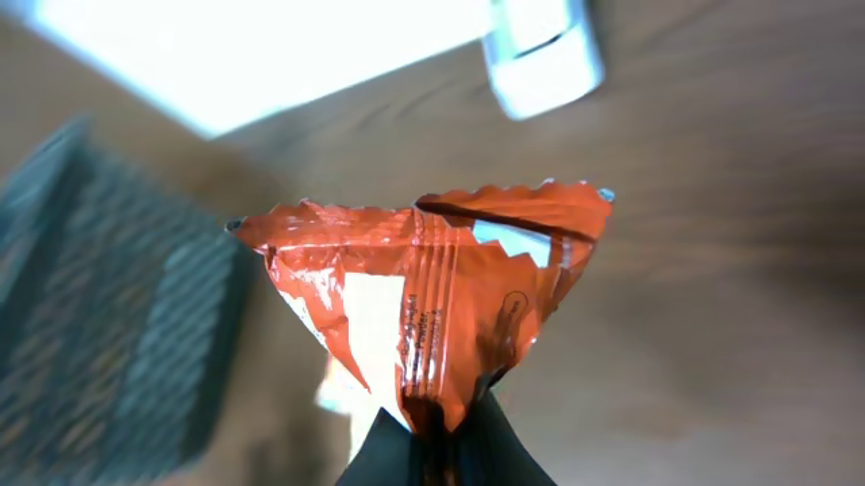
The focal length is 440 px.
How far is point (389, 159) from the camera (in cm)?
58.7
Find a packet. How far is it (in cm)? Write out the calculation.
Pixel: (425, 285)
Edges: (418, 200), (436, 427)
Size in the image = √((436 − 418)² + (427 − 200)²) = 228 px
Physical size ≈ 3.9 cm
Depth = focal length × physical size ÷ size in the image = 440 × 3.9 ÷ 228 = 7.5 cm
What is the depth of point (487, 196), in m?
0.081
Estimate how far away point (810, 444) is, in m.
0.258
